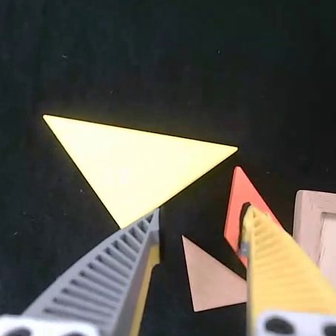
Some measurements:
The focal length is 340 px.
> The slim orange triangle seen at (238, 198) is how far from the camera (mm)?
It's roughly 168 millimeters from the lens.
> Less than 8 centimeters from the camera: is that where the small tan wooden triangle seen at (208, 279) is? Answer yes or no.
No.
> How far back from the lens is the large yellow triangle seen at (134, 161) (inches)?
6.7 inches, roughly.
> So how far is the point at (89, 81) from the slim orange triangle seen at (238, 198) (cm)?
About 9.6 centimeters.
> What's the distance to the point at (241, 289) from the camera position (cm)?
Roughly 16.3 centimeters from the viewpoint.
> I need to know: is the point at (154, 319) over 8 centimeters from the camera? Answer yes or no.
Yes.
